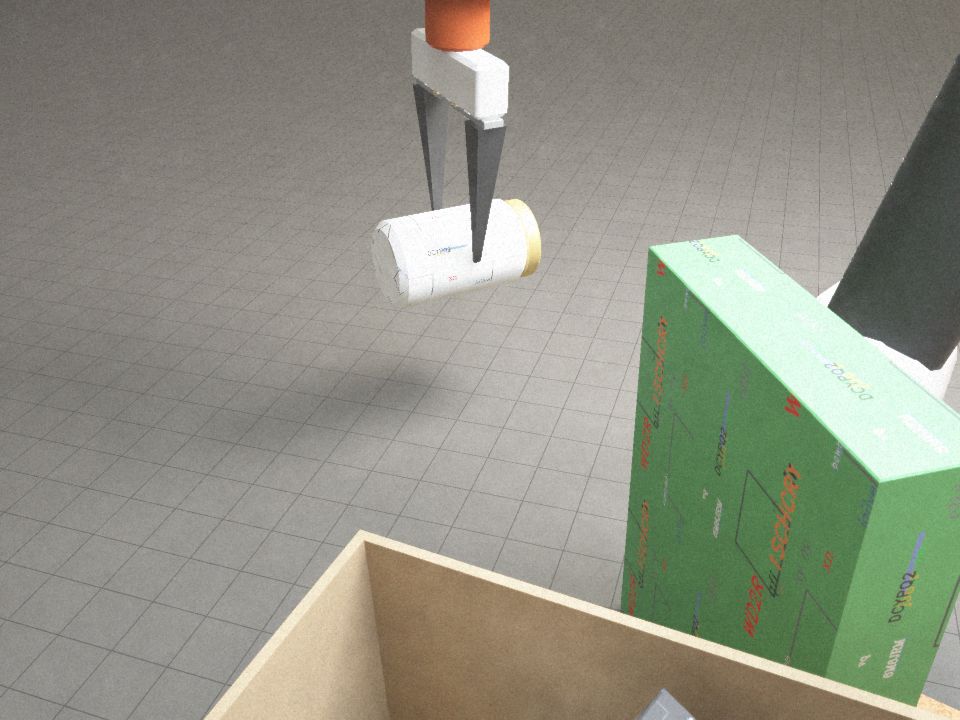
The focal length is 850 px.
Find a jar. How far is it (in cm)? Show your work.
Pixel: (445, 253)
Edge pixels: (374, 268), (538, 230)
Size in the image = √((538 − 374)² + (268 − 230)²) = 168 px
Physical size ≈ 14.8 cm
Depth = focal length × physical size / size in the image = 850 × 14.8 / 168 = 74.9 cm
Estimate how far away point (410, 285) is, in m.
0.706
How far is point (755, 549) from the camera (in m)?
0.408
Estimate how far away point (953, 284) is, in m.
0.502
